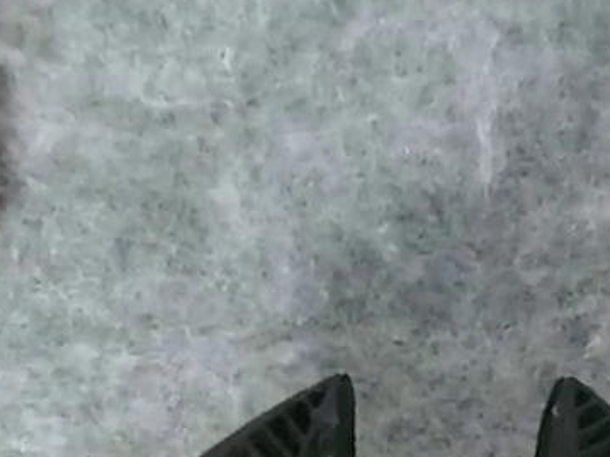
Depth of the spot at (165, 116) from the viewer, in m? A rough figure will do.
approx. 0.14m
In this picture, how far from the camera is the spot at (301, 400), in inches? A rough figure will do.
approx. 5in
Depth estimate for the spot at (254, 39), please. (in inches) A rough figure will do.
approx. 5in
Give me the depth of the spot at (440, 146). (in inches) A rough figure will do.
approx. 5in
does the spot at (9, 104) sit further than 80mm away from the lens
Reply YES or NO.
YES
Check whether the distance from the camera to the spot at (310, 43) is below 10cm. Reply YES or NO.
NO
